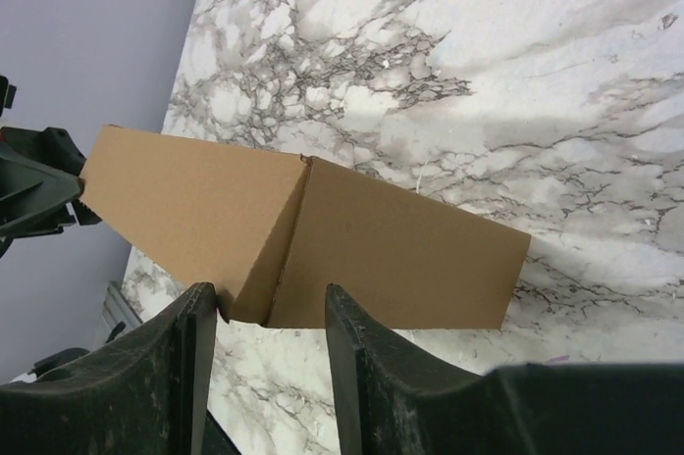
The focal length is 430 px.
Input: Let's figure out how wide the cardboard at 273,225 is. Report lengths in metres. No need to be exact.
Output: approximately 0.06 m
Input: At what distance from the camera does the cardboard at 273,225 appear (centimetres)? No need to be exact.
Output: approximately 14 cm
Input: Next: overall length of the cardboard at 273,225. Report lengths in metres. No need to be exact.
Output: approximately 0.26 m
